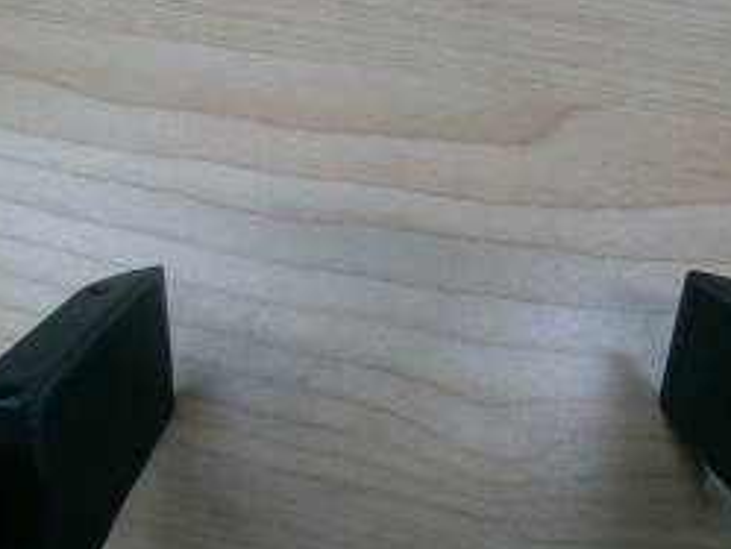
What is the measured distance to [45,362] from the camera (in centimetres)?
6.7

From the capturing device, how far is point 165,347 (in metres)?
0.094

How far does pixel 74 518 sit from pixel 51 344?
0.019 metres

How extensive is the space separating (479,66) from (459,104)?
1.3 centimetres

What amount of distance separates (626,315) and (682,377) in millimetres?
32

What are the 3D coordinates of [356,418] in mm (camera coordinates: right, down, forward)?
(-2, 27, 119)

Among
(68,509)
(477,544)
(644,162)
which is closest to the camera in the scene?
(68,509)

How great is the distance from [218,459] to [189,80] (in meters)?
0.087

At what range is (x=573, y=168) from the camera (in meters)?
0.140

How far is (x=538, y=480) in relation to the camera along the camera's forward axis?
115 millimetres

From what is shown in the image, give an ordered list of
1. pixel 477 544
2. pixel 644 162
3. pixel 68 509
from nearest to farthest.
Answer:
pixel 68 509 → pixel 477 544 → pixel 644 162

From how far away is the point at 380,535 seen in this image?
11.2 cm

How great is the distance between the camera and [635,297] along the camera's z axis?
5.06 inches

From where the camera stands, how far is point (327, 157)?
0.462ft

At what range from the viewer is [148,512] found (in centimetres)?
11.3

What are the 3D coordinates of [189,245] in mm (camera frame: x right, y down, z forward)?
(-37, -6, 132)

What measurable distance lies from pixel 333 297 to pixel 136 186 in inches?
1.98

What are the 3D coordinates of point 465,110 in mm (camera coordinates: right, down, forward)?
(23, -37, 146)

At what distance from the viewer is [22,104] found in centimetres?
14.6

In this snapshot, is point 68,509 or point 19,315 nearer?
point 68,509

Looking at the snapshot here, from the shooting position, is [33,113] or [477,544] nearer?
[477,544]

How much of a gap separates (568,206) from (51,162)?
0.113 meters
